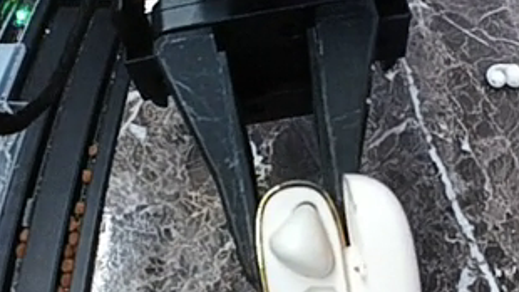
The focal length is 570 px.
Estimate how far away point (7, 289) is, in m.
0.269
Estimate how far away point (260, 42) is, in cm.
18.3
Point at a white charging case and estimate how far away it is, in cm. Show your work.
Position in the image: (320, 277)
Endpoints: (263, 289), (417, 267)
Span in the image = √((417 - 263)² + (289 - 267)²) = 156 px
True span ≈ 4.1 cm
Distance = focal length × true span / span in the image = 570 × 4.1 / 156 = 15.0 cm
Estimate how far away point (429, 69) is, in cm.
40.0
